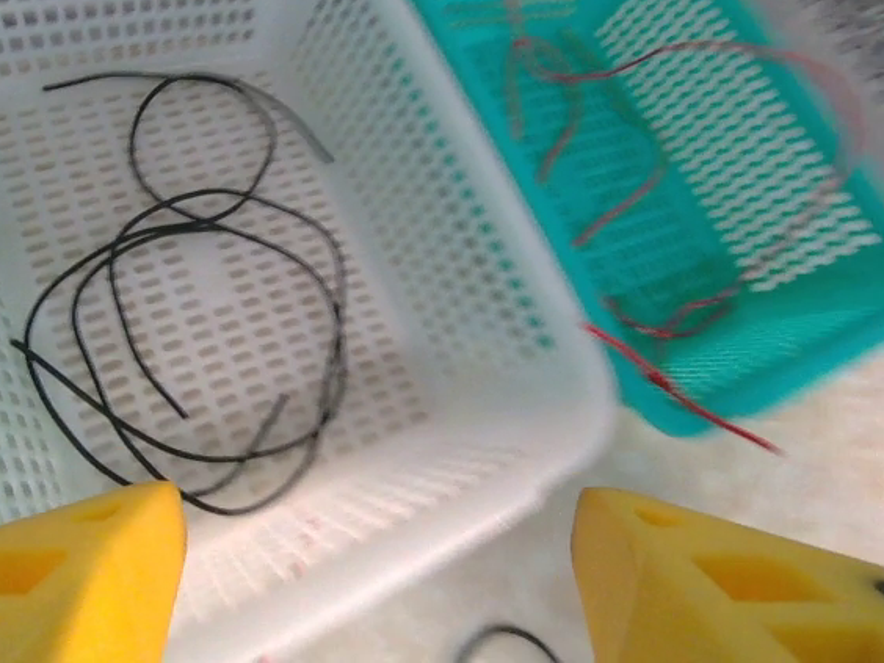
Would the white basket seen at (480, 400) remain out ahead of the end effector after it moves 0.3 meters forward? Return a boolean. False
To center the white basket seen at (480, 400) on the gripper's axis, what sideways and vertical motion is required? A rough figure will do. The gripper should go 0.05 meters to the right and 0.12 meters down.
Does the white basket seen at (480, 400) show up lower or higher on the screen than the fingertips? In the image, the white basket seen at (480, 400) appears higher than the fingertips.
